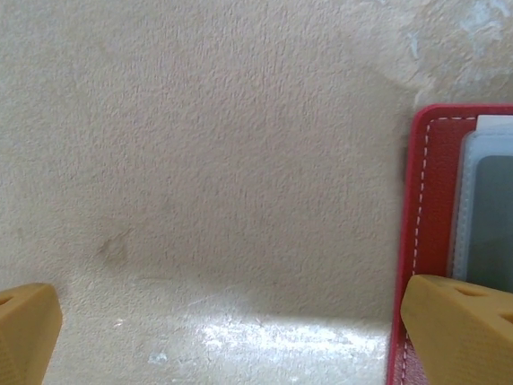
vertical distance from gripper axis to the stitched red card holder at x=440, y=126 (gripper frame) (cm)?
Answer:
up: 4.3 centimeters
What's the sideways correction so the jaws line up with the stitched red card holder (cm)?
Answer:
right: 5.2 centimeters
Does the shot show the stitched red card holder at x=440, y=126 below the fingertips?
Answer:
no
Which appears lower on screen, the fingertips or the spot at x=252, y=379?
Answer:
the spot at x=252, y=379
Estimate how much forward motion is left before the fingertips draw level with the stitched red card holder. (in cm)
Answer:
1.2 centimeters
